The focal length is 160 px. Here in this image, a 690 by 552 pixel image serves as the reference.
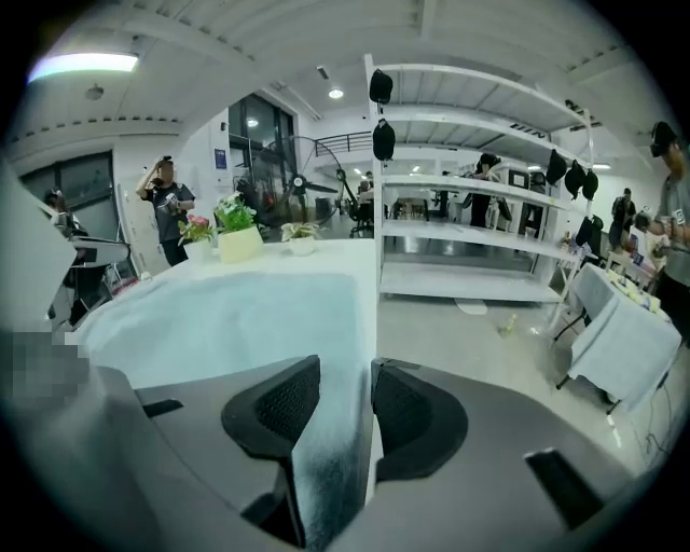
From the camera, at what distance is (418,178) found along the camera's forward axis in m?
0.903

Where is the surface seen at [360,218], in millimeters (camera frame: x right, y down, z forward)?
(235, -1014, 2592)

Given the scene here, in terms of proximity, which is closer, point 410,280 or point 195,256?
point 195,256

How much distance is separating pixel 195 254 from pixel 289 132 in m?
7.124

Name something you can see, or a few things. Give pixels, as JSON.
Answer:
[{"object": "towel", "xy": [216, 314]}]

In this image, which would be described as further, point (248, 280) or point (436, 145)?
point (436, 145)

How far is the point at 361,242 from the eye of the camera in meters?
0.454

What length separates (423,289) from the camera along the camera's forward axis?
1227 millimetres

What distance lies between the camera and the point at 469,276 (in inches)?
54.38

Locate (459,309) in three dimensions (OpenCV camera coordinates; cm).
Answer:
(88.8, 23.8, 111.7)

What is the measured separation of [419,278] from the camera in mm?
1381

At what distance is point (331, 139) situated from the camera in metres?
5.298

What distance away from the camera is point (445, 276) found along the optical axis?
139.3 cm

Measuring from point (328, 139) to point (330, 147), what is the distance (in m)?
0.321

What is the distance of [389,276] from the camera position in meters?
1.433

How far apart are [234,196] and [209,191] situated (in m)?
3.472

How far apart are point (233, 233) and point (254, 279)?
0.651 ft

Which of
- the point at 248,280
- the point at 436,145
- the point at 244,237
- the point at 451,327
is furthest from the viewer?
the point at 436,145
